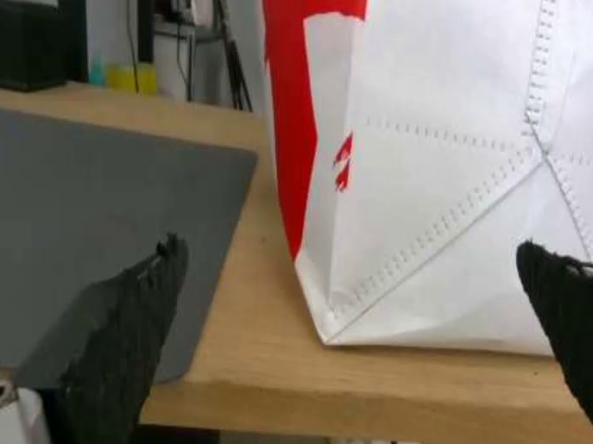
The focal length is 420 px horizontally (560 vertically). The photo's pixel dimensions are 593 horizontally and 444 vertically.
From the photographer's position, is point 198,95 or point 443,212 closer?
point 443,212

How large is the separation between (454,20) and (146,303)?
16.8 cm

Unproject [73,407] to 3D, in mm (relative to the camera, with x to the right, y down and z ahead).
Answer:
(-41, 25, 77)

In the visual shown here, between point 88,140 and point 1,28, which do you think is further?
point 1,28

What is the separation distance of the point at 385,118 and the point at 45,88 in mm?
667

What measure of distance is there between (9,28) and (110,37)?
1.537 ft

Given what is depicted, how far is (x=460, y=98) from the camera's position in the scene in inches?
7.96

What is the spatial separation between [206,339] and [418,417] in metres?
0.11

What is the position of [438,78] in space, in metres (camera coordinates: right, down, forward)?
(0.069, -0.052, 0.202)

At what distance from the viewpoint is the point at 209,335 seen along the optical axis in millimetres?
226

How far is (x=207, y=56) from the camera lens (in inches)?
87.63

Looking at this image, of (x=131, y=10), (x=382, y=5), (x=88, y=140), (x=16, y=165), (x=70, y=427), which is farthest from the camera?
(x=131, y=10)

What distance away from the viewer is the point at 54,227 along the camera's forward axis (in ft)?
1.02

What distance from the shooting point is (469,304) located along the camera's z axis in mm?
217

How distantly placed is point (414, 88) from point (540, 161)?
7.1 centimetres

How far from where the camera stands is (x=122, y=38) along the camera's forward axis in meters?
1.15

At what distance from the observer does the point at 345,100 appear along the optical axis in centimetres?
20.8

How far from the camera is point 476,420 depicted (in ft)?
0.65

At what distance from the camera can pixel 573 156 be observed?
0.21m

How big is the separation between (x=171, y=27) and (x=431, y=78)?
180.8 centimetres

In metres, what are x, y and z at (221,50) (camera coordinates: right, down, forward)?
(-0.443, -0.767, 2.587)

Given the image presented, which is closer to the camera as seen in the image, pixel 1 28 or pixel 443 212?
pixel 443 212

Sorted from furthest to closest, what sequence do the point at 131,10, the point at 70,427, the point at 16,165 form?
1. the point at 131,10
2. the point at 16,165
3. the point at 70,427
